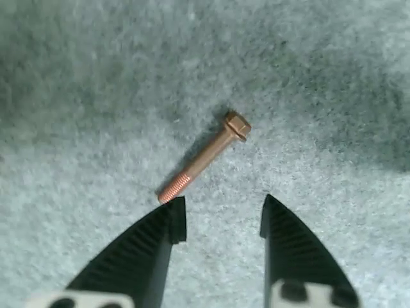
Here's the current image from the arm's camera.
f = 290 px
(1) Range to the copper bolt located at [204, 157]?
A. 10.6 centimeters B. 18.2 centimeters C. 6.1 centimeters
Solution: B.
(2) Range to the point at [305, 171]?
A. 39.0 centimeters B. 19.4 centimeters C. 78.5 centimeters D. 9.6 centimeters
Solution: B.
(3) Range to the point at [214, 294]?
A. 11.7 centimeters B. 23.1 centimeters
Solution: B.
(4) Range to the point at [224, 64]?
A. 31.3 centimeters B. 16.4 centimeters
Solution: B.
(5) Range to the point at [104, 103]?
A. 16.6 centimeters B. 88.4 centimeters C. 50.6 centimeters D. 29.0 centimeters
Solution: A.
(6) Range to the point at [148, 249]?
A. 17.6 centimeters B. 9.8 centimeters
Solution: B.
